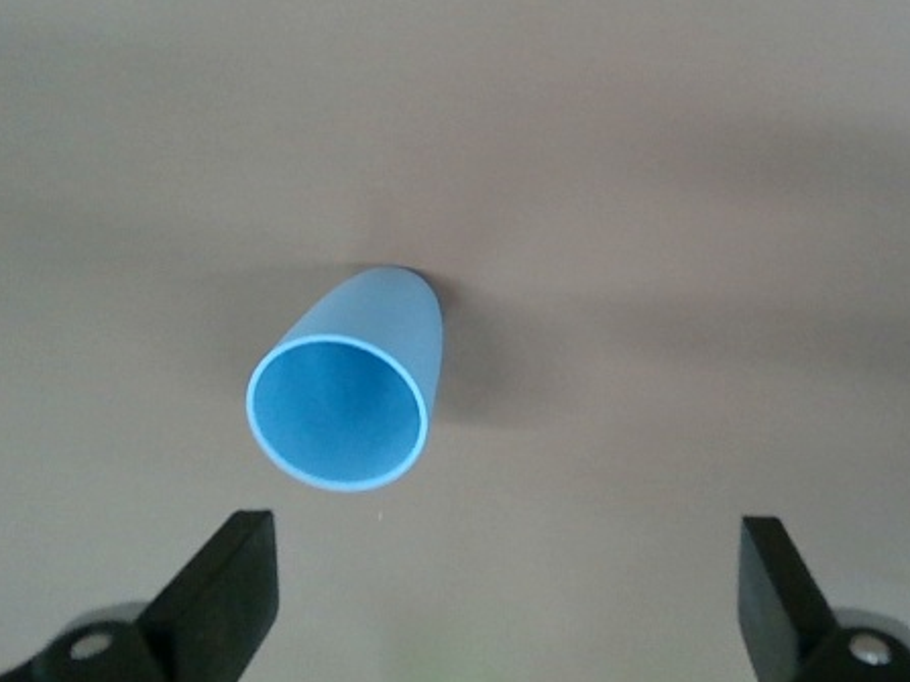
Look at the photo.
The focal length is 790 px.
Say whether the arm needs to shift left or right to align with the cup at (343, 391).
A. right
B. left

B

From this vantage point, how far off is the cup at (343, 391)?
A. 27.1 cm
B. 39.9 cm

B

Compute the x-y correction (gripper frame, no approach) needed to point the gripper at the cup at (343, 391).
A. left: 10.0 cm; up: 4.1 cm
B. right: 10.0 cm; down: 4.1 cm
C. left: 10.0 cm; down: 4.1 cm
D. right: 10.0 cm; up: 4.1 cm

C

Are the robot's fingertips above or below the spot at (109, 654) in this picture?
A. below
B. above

B

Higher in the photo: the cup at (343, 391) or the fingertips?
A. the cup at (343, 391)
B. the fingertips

A

